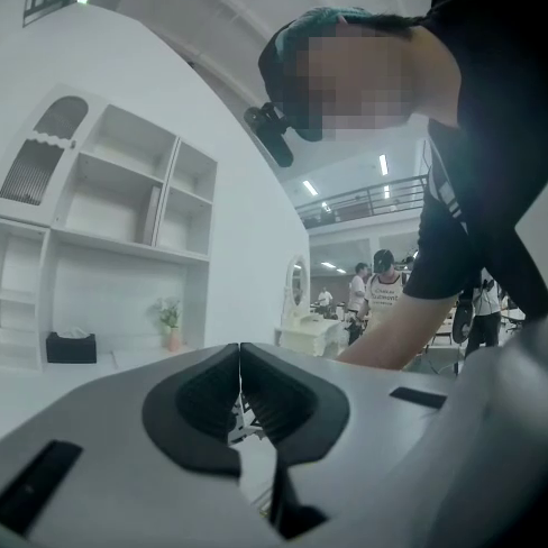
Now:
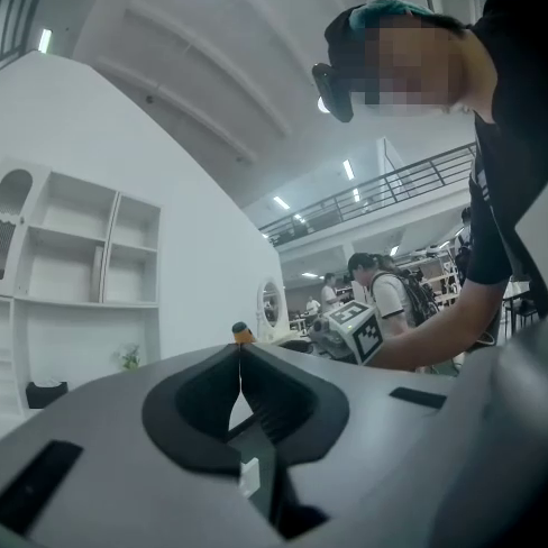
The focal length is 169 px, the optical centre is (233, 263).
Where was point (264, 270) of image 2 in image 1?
[296, 248]
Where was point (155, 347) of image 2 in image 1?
[198, 304]
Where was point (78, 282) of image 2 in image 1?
[122, 224]
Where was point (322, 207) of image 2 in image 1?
[356, 197]
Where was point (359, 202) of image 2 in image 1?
[389, 199]
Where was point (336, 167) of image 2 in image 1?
[372, 160]
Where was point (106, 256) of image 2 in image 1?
[163, 197]
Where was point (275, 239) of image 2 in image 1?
[301, 223]
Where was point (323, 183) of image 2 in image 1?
[358, 174]
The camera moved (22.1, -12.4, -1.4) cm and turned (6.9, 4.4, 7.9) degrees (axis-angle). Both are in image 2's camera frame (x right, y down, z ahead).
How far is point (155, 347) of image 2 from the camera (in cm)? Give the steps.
Match in image 1: (198, 304)
Lens distortion: too large to triangulate
Depth by eye: about 82.4 cm
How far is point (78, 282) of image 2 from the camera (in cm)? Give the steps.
Match in image 1: (122, 224)
Lens distortion: too large to triangulate
Depth by eye: about 73.8 cm
